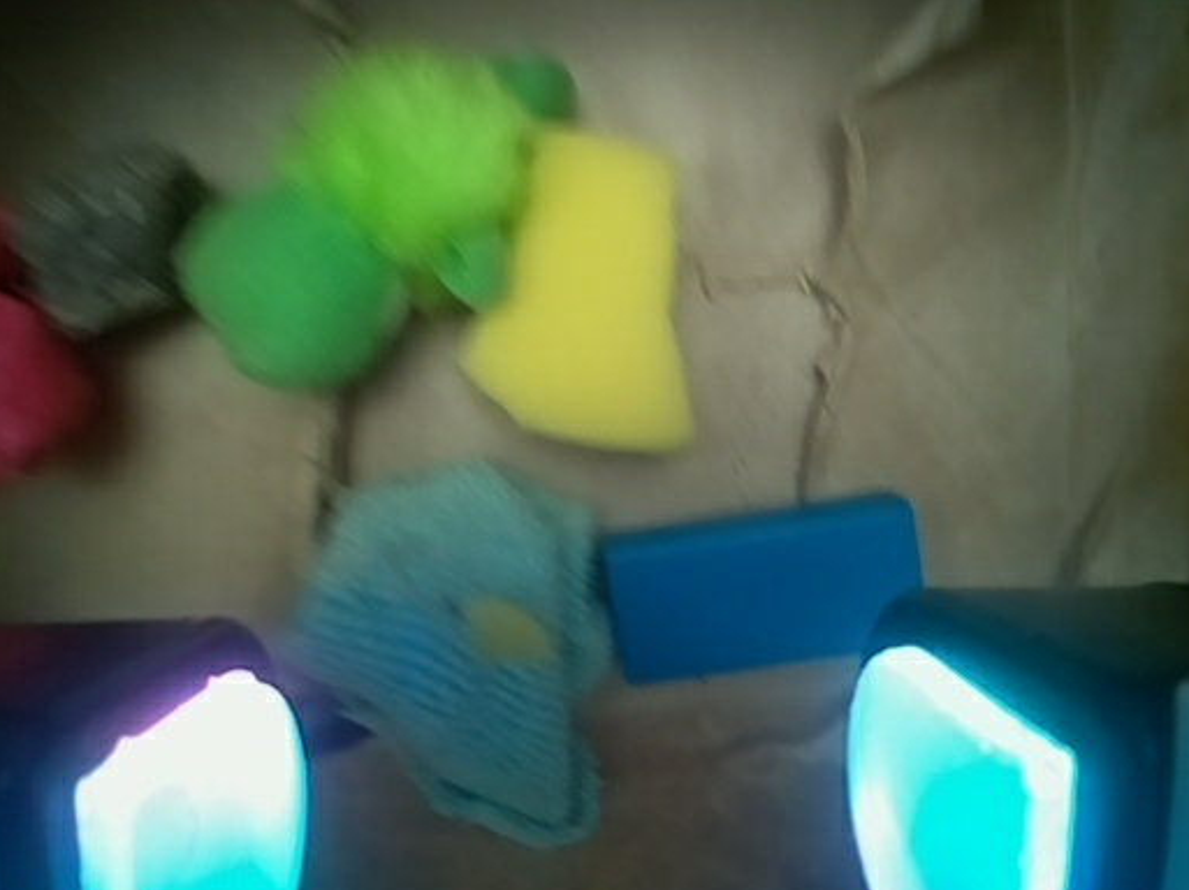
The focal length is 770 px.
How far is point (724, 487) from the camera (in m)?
0.163
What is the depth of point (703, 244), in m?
0.157
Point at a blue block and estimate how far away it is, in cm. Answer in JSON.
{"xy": [763, 587], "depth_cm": 14.9}
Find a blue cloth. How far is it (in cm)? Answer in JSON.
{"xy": [460, 643], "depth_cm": 12.1}
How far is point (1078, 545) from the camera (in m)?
0.159
